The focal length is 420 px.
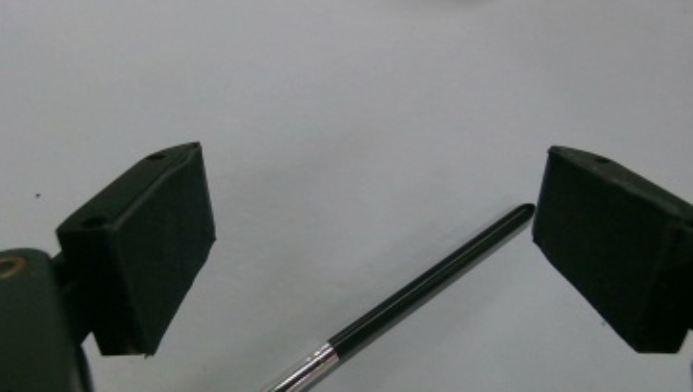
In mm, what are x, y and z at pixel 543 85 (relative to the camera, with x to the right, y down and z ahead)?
(105, -59, 222)

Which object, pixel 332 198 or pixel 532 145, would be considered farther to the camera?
pixel 532 145

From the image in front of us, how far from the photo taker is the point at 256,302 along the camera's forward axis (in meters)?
0.15

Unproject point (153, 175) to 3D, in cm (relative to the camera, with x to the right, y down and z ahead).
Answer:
(-3.8, -0.4, 8.3)

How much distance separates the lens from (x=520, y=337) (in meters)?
0.15

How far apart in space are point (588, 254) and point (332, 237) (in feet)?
0.32

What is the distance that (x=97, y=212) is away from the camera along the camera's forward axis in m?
0.07

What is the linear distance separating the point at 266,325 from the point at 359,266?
0.04 metres

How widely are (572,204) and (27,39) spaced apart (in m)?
0.27

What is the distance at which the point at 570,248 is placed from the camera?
9.2cm

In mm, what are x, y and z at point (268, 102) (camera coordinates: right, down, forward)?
(-38, -46, 207)

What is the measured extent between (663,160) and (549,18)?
11.2cm

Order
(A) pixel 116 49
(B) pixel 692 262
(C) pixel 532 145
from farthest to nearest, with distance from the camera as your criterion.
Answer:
(A) pixel 116 49, (C) pixel 532 145, (B) pixel 692 262

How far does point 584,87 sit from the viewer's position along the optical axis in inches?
8.75

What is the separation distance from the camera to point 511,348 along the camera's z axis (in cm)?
14.6

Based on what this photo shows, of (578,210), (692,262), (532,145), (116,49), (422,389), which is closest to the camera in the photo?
(692,262)

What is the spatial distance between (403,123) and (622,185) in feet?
0.43

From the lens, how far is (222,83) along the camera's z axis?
21.4 cm

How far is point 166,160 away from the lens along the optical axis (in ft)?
0.29

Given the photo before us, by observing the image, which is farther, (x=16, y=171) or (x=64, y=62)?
(x=64, y=62)

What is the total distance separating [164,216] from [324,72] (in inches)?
6.24

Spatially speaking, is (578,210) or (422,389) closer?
(578,210)

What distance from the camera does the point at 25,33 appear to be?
0.23 metres
